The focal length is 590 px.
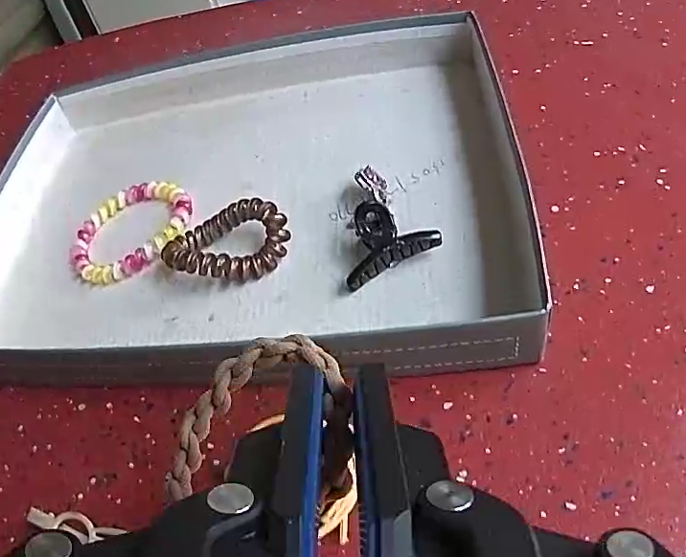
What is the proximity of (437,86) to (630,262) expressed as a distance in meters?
0.156

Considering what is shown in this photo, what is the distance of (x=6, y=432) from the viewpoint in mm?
247

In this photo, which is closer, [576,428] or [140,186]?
[576,428]

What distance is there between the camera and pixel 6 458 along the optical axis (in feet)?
0.780

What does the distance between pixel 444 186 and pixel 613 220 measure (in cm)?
8.3

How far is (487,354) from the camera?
8.26 inches

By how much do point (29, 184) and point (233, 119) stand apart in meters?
0.141

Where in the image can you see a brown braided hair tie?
[241,369]

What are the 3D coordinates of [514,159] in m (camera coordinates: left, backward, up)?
(-0.074, -0.241, 0.050)

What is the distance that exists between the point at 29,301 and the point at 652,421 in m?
0.307

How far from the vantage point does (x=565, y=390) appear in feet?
0.687

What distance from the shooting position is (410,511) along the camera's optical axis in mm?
74

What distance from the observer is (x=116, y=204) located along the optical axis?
31.3 centimetres

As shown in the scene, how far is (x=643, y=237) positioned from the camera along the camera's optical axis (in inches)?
9.48

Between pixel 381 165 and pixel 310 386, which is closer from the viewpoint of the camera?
pixel 310 386

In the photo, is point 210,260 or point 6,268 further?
point 6,268

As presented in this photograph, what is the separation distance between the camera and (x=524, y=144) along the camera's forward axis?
29.0cm

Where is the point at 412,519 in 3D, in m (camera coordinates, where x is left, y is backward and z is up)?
(-0.009, -0.073, -0.032)
